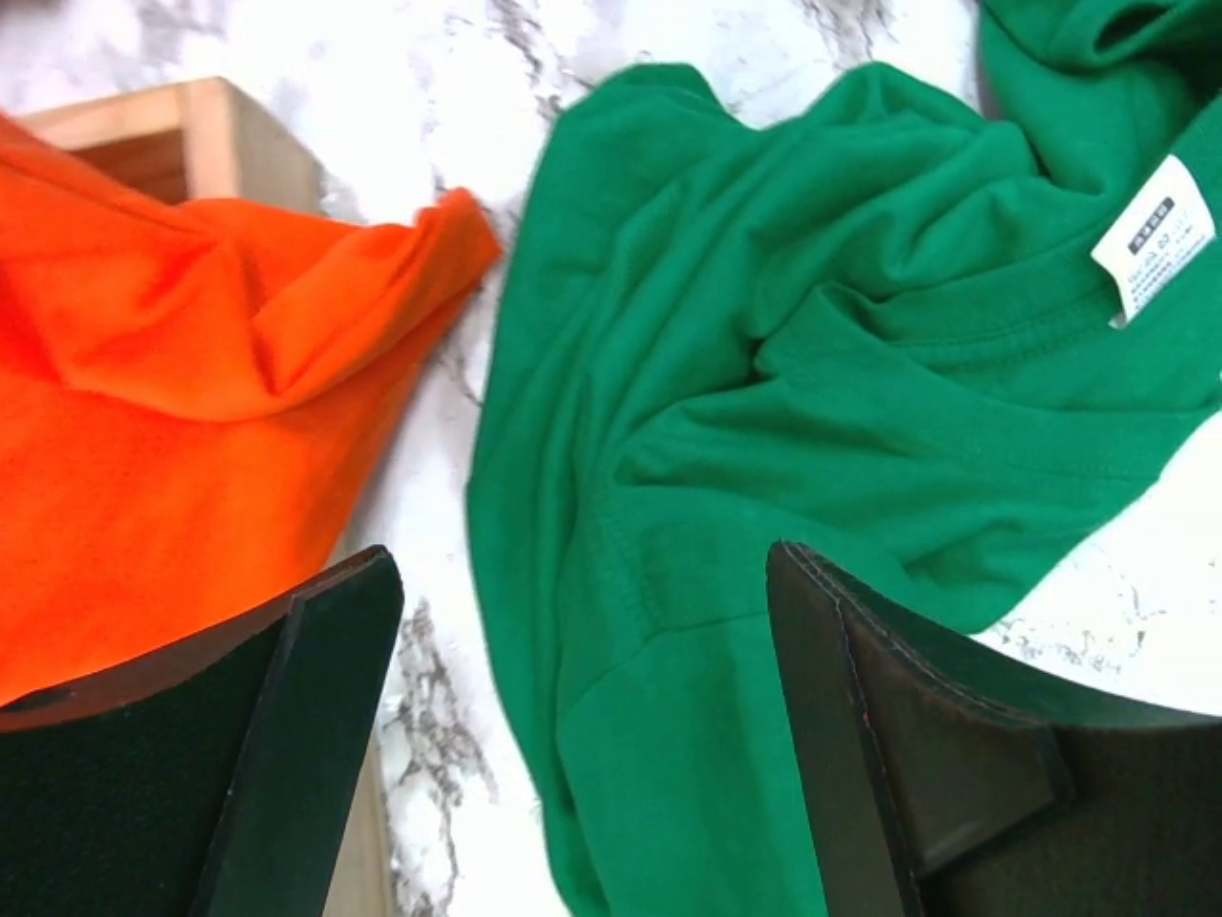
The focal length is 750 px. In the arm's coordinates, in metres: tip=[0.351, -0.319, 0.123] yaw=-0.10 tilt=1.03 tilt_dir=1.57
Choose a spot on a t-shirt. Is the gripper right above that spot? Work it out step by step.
T-shirt: at (821, 329)
Spot straight below the gripper: (617, 564)
Error right in the image ≈ 0.056 m
Error up in the image ≈ 0.065 m
Image right, in the arm's axes = (cos(yaw), sin(yaw)) = (cos(-0.10), sin(-0.10)) = (0.995, -0.100)
Image up, in the arm's axes = (-sin(yaw), cos(yaw)) = (0.100, 0.995)
Move = error right · image right + error up · image up = 0.056 · (0.995, -0.100) + 0.065 · (0.100, 0.995) = (0.062, 0.059) m
Goal = tip + move = (0.351, -0.319) + (0.062, 0.059) = (0.413, -0.260) m
Length of the move = √(0.062² + 0.059²) = 0.086 m
Lined up (within 0.02 m)? 0.086 ≥ 0.02, so no
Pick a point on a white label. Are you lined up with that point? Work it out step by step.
White label: at (1165, 228)
Spot straight below the gripper: (617, 564)
Error right in the image ≈ 0.136 m
Error up in the image ≈ 0.080 m
Image right, in the arm's axes = (cos(yaw), sin(yaw)) = (cos(-0.10), sin(-0.10)) = (0.995, -0.100)
Image up, in the arm's axes = (-sin(yaw), cos(yaw)) = (0.100, 0.995)
Move = error right · image right + error up · image up = 0.136 · (0.995, -0.100) + 0.080 · (0.100, 0.995) = (0.143, 0.066) m
Goal = tip + move = (0.351, -0.319) + (0.143, 0.066) = (0.494, -0.253) m
Length of the move = √(0.143² + 0.066²) = 0.157 m
Lined up (within 0.02 m)? 0.157 ≥ 0.02, so no
